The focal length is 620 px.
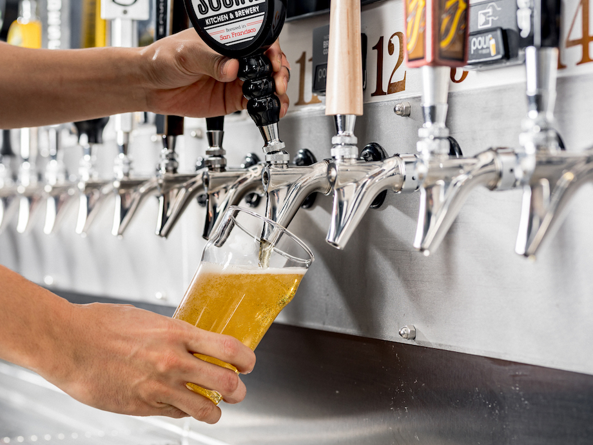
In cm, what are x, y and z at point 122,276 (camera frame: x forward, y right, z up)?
(119, -33, -10)

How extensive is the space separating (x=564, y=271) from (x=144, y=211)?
2.52 feet

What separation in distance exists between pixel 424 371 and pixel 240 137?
1.43 ft

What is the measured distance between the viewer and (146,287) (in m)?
1.14

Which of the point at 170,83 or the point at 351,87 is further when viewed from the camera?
the point at 170,83

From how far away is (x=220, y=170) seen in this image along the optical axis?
0.79 meters

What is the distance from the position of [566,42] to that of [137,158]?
0.78m

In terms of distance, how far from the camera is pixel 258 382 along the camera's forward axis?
36.6 inches

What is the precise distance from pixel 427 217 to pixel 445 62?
13cm

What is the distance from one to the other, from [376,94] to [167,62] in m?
0.27

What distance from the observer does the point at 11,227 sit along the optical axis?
1520 mm

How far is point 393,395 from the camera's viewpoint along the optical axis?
74cm

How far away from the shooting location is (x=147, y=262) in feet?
3.72

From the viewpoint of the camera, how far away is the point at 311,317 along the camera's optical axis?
2.77ft

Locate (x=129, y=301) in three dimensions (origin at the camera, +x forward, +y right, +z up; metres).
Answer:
(1.17, -0.31, -0.15)

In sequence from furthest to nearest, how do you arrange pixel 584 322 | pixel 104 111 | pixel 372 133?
pixel 104 111 → pixel 372 133 → pixel 584 322

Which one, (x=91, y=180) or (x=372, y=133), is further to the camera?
(x=91, y=180)

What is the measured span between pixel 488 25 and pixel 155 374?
453 mm

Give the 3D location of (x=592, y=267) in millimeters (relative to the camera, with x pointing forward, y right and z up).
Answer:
(565, 268, -41)

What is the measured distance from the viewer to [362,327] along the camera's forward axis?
0.77 meters

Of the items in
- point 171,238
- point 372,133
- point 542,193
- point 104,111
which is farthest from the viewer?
point 171,238

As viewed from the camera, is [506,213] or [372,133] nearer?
[506,213]

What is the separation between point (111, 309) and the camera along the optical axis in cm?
55
